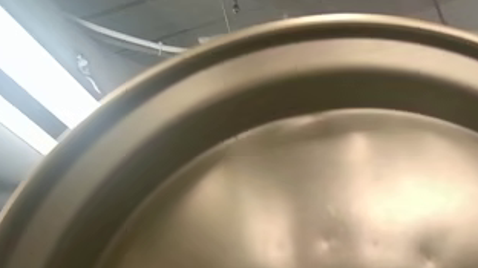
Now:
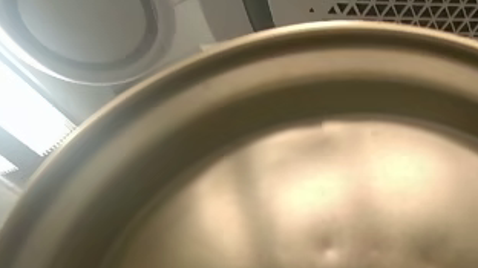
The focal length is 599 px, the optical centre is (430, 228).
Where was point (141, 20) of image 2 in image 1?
out of view
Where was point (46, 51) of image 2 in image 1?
out of view
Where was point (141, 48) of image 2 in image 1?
out of view
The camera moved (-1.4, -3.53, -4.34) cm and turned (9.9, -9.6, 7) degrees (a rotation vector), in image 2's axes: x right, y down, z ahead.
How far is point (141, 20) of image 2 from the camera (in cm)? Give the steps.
Match in image 1: out of view, so can't triangulate
Estimated depth ≈ 113.5 cm
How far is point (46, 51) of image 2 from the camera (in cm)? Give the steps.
Match in image 1: out of view, so can't triangulate
Estimated depth ≈ 109.9 cm
